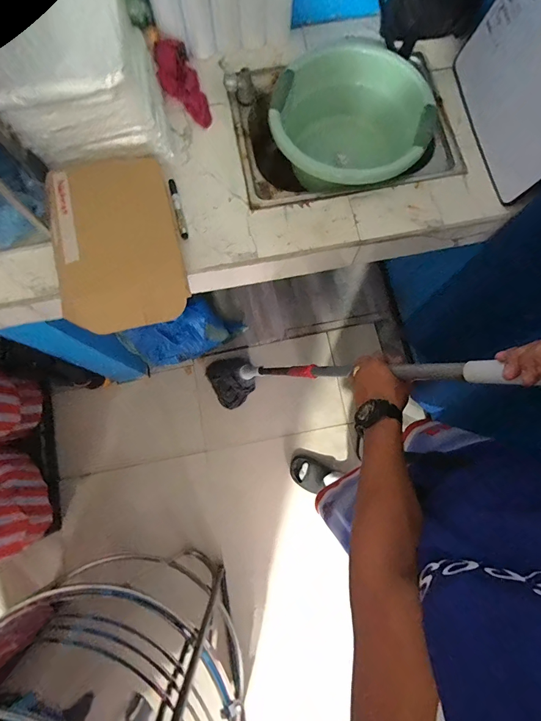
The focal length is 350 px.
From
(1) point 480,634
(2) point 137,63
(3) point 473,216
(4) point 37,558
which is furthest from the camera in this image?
(4) point 37,558

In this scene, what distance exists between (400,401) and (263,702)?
1357 millimetres

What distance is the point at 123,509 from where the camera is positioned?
1.39 m

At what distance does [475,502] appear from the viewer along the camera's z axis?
0.39 metres

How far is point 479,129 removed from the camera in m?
0.79

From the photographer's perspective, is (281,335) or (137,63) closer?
(137,63)

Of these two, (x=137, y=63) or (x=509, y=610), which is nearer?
(x=509, y=610)

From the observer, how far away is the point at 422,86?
771mm

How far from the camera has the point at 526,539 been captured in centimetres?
31.7

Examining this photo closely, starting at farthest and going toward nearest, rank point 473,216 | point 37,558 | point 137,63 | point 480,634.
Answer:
point 37,558 → point 473,216 → point 137,63 → point 480,634

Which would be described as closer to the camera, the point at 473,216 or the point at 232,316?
the point at 473,216

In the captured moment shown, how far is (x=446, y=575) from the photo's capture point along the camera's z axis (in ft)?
0.88

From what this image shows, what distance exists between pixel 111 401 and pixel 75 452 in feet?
0.77

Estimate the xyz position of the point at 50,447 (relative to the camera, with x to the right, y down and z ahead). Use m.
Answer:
(-0.871, 0.344, 1.397)

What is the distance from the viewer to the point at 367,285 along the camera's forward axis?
61.08 inches

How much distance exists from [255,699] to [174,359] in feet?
4.10

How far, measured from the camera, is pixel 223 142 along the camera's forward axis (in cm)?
78.9

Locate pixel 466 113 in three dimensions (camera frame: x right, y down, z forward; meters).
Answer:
(0.444, -0.562, 0.802)

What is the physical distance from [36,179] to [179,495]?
1173mm

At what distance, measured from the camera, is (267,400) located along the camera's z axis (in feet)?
4.77

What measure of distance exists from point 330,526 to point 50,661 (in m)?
0.94

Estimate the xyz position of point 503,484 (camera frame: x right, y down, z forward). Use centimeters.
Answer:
(26.0, 13.8, 39.4)

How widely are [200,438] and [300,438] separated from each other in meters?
0.41
